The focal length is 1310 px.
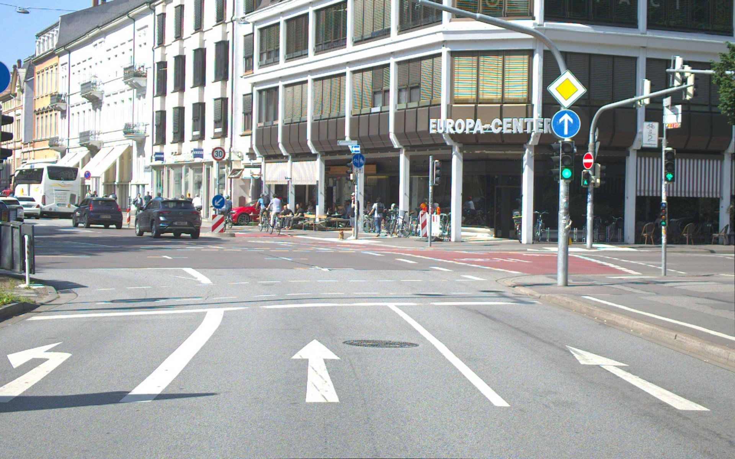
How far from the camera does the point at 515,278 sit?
30616 millimetres

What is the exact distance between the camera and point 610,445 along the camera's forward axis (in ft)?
29.2

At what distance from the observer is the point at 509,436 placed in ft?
29.5

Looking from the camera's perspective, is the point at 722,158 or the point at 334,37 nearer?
the point at 722,158

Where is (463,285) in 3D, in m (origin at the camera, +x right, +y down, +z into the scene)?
(2.05, 1.27, 27.39)

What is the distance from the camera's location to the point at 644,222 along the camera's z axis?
169ft

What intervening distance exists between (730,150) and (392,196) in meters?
17.6

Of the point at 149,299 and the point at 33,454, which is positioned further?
the point at 149,299

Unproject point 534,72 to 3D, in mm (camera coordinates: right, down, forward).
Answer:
(6362, -5708, 49237)

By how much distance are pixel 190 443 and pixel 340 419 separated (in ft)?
4.69

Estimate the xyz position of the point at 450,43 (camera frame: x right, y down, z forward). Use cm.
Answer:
(333, -701, 5087)

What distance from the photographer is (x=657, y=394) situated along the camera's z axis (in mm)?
11469

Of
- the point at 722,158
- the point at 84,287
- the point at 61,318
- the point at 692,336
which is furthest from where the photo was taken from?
the point at 722,158

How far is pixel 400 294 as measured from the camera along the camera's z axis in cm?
2420

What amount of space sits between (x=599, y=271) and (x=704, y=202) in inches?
955

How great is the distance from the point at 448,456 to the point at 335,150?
55563mm

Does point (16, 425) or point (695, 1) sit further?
point (695, 1)

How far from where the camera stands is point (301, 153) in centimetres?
6700

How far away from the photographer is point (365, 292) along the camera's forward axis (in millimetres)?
24325

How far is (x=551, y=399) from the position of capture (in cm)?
1110

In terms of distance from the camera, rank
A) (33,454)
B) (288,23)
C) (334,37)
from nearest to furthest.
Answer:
(33,454) < (334,37) < (288,23)

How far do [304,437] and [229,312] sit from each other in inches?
438

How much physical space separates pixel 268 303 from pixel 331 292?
9.81 ft
